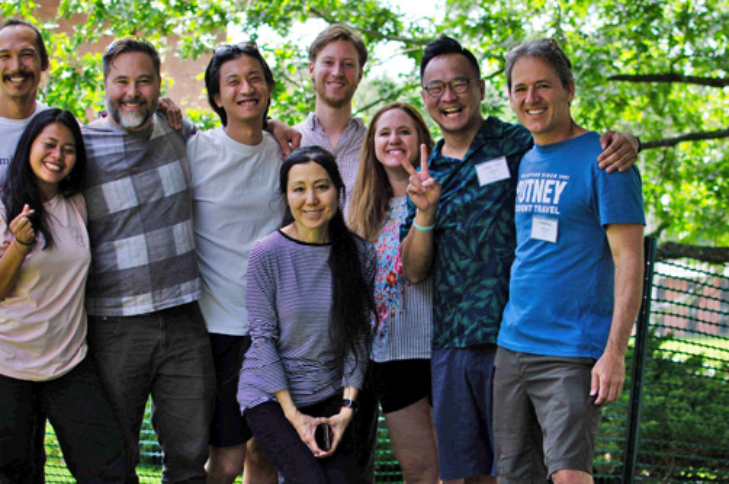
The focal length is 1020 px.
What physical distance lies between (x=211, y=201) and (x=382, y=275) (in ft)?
2.67

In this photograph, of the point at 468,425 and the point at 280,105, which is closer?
the point at 468,425

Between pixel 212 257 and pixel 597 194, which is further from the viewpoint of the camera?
pixel 212 257

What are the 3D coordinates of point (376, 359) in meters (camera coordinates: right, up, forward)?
(0.05, -0.51, 4.39)

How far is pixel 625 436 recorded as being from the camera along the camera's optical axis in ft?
23.3

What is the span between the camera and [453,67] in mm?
4282

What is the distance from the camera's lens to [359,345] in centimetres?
422

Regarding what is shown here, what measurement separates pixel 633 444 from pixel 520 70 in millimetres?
3304

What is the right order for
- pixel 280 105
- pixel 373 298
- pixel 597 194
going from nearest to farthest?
pixel 597 194, pixel 373 298, pixel 280 105

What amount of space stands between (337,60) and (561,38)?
563cm

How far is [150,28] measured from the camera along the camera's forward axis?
10.2 metres

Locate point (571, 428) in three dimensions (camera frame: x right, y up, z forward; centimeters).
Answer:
(73, -66, 363)

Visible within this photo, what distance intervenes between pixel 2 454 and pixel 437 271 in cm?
191

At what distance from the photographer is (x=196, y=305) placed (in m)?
4.41

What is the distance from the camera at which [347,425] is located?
162 inches

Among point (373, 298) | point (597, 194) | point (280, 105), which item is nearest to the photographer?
point (597, 194)

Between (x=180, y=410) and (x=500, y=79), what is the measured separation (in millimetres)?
6757

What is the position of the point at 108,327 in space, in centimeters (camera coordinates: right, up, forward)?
(-107, -36, 421)

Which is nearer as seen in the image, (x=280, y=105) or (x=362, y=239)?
(x=362, y=239)

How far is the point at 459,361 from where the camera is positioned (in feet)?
13.5

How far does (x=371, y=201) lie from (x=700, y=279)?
327 centimetres

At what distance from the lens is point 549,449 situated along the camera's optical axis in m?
3.67

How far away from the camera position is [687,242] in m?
12.6
